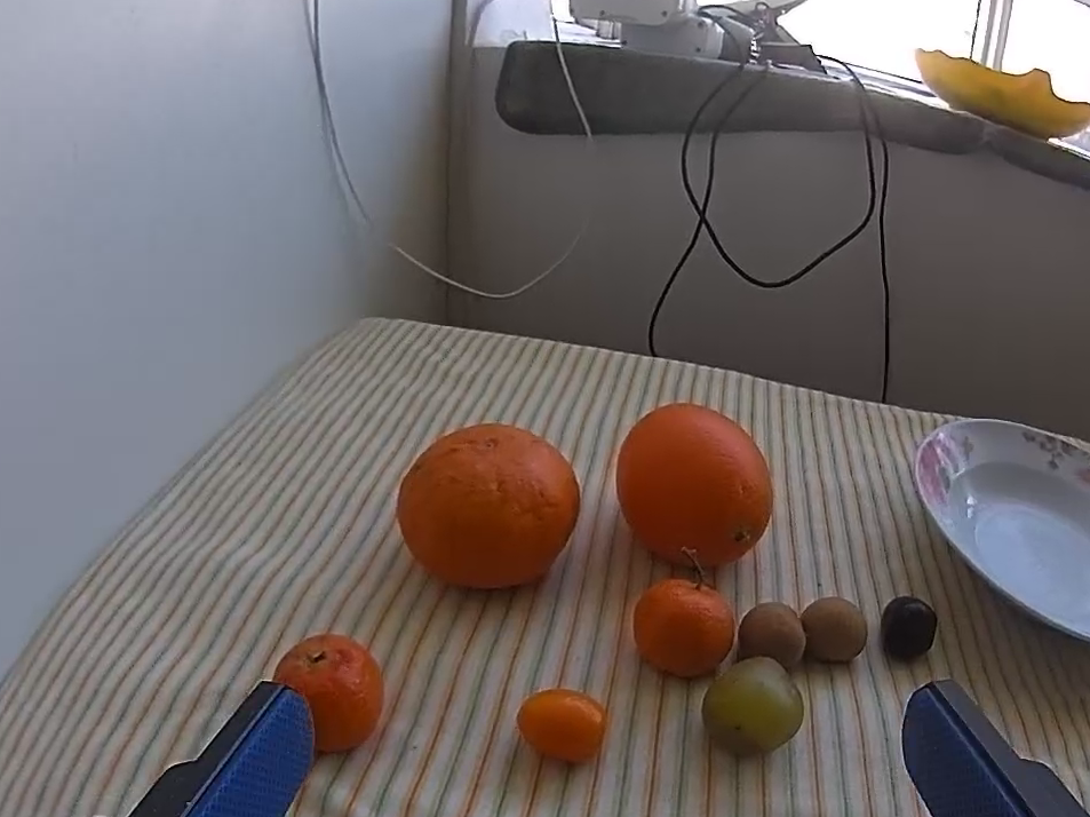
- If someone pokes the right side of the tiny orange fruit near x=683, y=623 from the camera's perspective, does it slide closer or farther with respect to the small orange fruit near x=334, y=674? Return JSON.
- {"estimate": "closer"}
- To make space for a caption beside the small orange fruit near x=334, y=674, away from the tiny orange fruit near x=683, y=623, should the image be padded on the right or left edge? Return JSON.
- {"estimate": "left"}
